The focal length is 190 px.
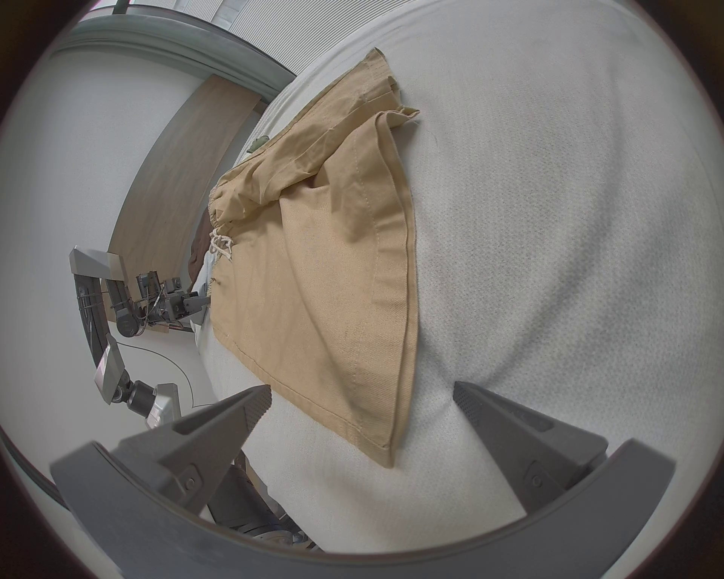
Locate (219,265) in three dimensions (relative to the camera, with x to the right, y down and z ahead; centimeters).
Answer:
(-30.1, -5.3, 35.9)

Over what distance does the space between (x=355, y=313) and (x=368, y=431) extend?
0.194 ft

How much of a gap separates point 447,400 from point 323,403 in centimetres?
7.5

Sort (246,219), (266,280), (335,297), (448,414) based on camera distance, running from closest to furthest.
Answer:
(448,414) → (335,297) → (266,280) → (246,219)

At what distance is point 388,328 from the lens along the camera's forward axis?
88mm

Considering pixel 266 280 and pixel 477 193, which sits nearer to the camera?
pixel 477 193

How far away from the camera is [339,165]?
11.5 centimetres

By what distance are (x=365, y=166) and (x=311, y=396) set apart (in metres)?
0.146

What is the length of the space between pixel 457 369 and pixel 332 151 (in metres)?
0.168

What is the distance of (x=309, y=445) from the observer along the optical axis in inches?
4.44

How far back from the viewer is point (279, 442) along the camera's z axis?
0.450 ft

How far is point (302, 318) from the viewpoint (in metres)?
0.139

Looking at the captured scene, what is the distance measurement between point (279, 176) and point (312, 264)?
10.4 centimetres

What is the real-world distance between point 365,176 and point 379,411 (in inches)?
4.82

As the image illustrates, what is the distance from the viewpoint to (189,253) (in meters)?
0.766

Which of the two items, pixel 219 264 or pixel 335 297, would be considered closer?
pixel 335 297

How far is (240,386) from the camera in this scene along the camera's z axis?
0.211 meters

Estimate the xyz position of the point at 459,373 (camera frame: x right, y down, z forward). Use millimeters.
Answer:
(37, 32, 66)

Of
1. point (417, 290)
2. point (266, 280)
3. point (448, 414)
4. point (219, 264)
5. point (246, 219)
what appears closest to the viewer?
point (448, 414)

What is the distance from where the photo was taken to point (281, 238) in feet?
0.640

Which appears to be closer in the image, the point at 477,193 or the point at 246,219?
the point at 477,193

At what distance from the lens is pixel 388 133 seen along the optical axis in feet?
0.296

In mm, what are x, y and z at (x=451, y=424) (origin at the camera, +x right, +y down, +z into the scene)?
(36, 52, 63)
